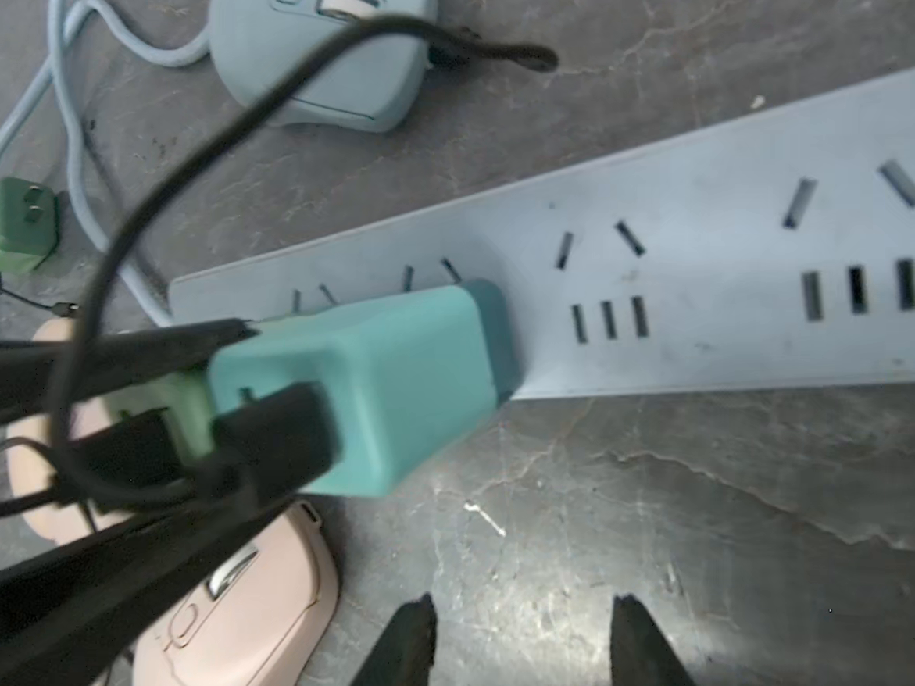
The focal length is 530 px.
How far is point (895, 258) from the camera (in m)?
0.079
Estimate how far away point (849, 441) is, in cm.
10.7
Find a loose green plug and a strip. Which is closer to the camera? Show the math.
Loose green plug: at (20, 224), depth ≈ 31.3 cm
Strip: at (840, 224), depth ≈ 8.2 cm
Comparison: 8.2 < 31.3
Closer: strip
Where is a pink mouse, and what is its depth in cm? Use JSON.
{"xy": [238, 638], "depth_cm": 16.2}
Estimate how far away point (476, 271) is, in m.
0.116
